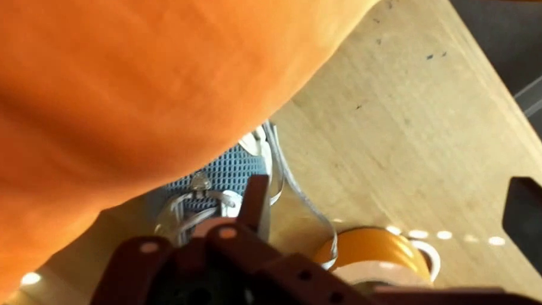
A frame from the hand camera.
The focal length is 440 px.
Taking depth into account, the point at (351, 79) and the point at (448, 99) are 8.4cm apart.
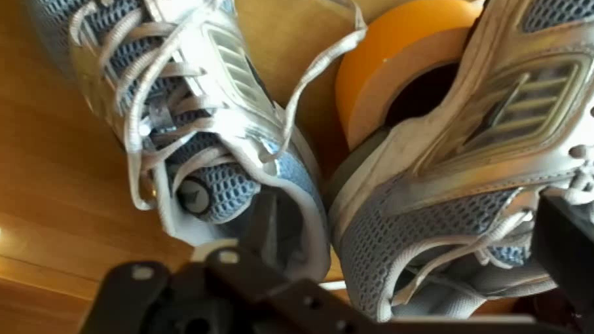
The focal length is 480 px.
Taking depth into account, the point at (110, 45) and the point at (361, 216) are 14.2cm apart.
